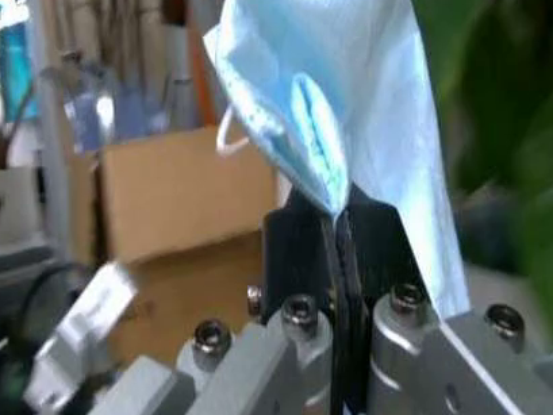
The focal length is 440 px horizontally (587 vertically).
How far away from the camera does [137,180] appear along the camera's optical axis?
2.543ft

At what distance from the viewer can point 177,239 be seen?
2.560 ft

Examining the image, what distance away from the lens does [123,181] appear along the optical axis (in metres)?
0.768

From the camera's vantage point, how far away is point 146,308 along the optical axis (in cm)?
82.2

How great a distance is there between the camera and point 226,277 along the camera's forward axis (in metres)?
0.878

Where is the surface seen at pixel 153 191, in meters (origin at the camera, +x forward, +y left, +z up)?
(0.781, 0.220, 0.023)

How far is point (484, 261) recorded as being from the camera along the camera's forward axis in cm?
47.7

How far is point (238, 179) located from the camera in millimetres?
836

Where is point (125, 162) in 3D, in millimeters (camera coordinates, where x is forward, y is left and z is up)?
(774, 270, 60)

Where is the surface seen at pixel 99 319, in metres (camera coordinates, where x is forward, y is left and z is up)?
(0.376, 0.153, -0.072)

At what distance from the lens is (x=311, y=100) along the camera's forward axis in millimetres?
131

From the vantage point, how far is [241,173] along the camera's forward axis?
839mm
